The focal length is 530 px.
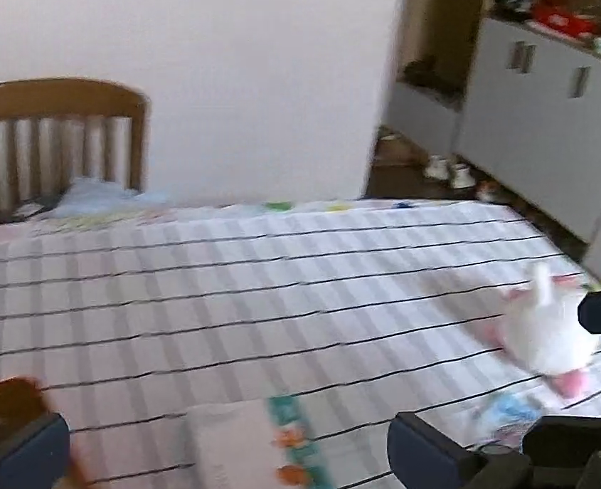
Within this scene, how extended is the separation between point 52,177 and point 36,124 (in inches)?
5.15

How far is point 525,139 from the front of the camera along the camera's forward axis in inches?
95.10

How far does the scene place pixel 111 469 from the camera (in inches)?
12.85

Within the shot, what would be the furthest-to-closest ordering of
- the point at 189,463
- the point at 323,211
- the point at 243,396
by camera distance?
the point at 323,211, the point at 243,396, the point at 189,463

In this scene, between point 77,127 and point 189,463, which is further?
point 77,127

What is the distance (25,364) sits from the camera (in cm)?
39.1

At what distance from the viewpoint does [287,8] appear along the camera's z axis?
49.28 inches

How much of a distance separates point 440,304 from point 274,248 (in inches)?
7.75

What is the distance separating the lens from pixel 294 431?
1.180ft

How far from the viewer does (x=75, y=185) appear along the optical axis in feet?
3.49

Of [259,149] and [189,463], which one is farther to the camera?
[259,149]

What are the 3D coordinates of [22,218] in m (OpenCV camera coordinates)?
(-0.580, -0.065, 1.014)

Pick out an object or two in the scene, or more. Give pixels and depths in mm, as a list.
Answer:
- white plush toy (546,329): 457 mm
- wooden chair (45,144): 1092 mm

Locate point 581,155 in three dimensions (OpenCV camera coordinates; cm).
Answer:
(127.0, -41.7, 214.1)

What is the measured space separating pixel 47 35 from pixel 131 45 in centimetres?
19.6

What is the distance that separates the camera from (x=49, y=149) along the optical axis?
3.607 feet

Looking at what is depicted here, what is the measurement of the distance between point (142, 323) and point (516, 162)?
2.42 m

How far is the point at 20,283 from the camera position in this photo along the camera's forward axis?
0.47 metres
